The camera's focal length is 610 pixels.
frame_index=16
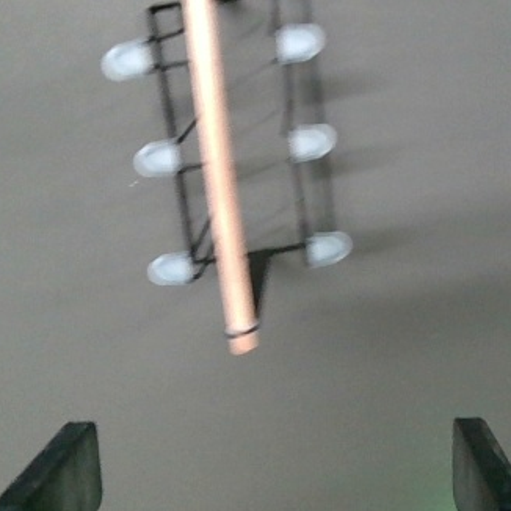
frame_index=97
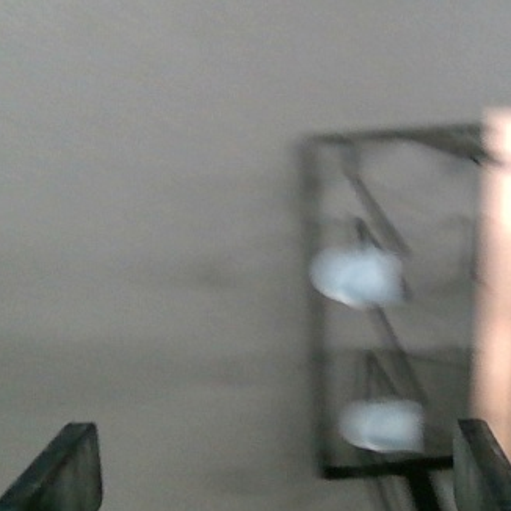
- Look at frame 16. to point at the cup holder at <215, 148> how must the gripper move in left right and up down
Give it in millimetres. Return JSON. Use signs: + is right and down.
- {"right_mm": -51, "down_mm": -94}
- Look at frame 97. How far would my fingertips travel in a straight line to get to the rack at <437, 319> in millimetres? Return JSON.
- {"value_mm": 253}
